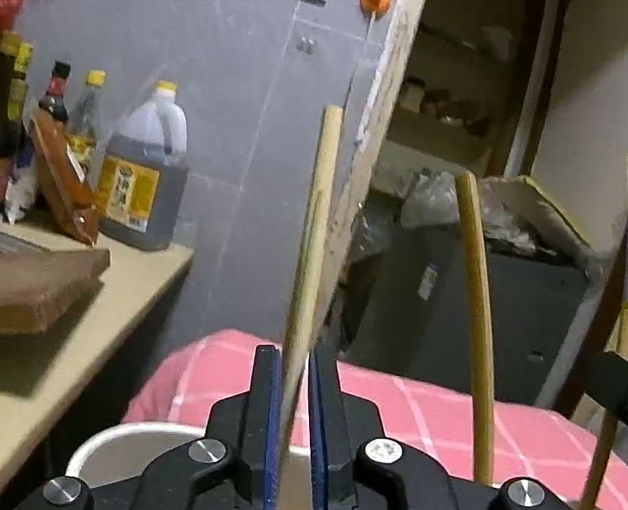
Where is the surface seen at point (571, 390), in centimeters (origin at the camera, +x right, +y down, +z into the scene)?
(64.5, 33.9, 100.8)

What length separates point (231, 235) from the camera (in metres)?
0.777

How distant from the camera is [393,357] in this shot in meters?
1.407

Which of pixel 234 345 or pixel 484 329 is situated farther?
pixel 234 345

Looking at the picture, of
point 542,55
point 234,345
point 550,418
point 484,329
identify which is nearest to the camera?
point 484,329

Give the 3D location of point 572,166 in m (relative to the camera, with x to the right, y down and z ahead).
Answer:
(0.972, -0.322, 1.536)

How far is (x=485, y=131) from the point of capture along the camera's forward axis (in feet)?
6.766

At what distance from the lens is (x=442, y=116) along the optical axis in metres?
2.039

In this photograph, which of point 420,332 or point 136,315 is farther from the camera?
point 420,332

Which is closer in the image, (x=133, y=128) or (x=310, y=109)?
(x=133, y=128)

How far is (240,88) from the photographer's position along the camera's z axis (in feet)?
2.371

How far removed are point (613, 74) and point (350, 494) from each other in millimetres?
1775

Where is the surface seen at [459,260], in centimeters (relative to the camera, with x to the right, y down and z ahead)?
(38.4, 1.6, 119.5)

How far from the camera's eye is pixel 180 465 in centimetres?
7.5

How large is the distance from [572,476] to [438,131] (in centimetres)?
189.6

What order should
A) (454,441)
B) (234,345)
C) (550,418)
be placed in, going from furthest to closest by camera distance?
(550,418) → (234,345) → (454,441)

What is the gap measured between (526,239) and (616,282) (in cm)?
37.9

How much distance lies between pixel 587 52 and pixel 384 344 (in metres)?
1.402

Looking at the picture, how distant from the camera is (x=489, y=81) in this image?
2.002 m

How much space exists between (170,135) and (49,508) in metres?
0.667

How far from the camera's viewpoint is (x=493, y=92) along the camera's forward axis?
2.011 metres

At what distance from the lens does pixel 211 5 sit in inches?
27.01

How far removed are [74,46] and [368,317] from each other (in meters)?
1.334
